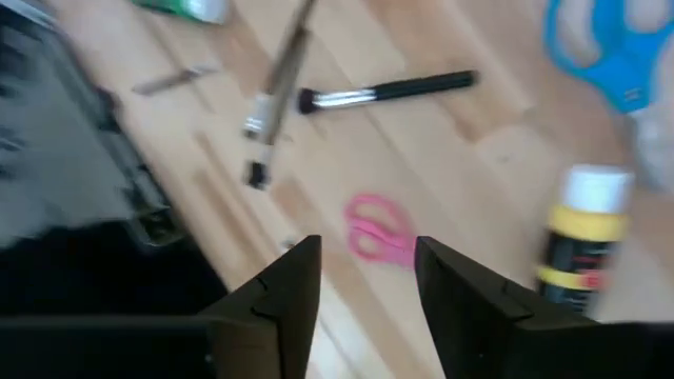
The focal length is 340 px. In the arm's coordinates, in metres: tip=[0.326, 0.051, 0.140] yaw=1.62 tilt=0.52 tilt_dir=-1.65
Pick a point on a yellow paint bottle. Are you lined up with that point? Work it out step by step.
Yellow paint bottle: pixel (588, 219)
Going straight down, the gripper lands at: (460, 161)
Offset right in the image ≈ 0.073 m
Offset up in the image ≈ -0.018 m
Image right, in the arm's axes = (cos(yaw), sin(yaw)) = (cos(1.62), sin(1.62)) = (-0.049, 0.999)
Image up, in the arm's axes = (-sin(yaw), cos(yaw)) = (-0.999, -0.049)
Move = offset right * image right + offset up * image up = 0.073 * (-0.049, 0.999) + (-0.018) * (-0.999, -0.049) = (0.014, 0.074) m
New position = tip + move = (0.326, 0.051) + (0.014, 0.074) = (0.340, 0.125) m
Length of the move = sqrt(0.014^2 + 0.074^2) = 0.075 m
Lined up (within 0.02 m)? 0.075 >= 0.02, so no
